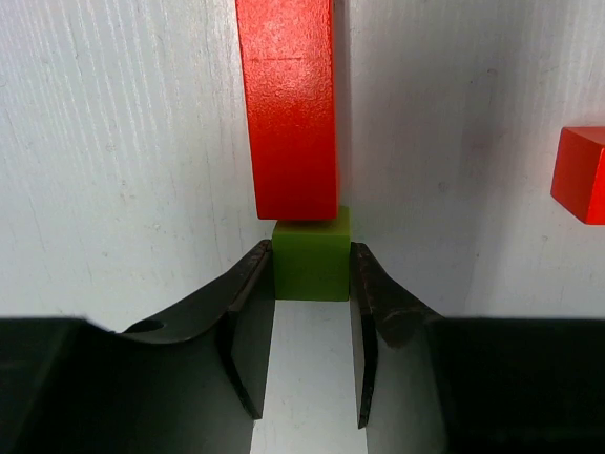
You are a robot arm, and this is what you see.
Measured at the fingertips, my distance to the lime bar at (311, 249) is 1.6 centimeters.
